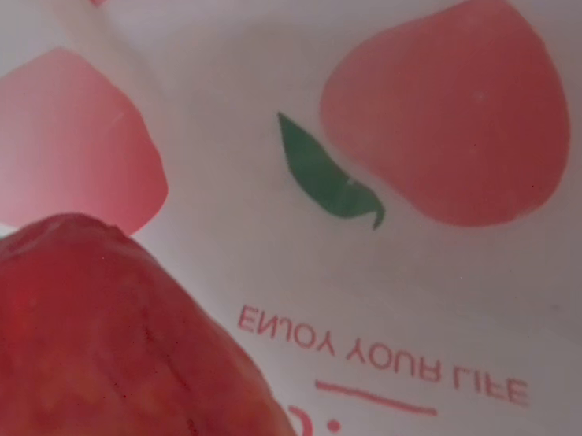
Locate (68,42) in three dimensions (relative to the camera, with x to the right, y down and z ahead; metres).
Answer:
(-0.072, -0.054, 0.162)

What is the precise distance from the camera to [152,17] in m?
0.164

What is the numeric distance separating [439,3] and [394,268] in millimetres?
70

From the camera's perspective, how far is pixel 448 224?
6.33 inches

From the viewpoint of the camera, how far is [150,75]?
6.41 inches

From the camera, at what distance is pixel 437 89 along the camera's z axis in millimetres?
164

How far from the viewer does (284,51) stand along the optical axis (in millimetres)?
165

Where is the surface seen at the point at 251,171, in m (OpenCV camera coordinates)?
(-0.013, -0.013, 0.161)

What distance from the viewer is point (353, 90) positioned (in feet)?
0.538

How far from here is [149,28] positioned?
0.164 meters

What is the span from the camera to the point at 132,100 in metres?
0.161

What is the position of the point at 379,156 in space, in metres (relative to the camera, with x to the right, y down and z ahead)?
(0.022, -0.016, 0.162)

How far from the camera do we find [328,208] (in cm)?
16.1
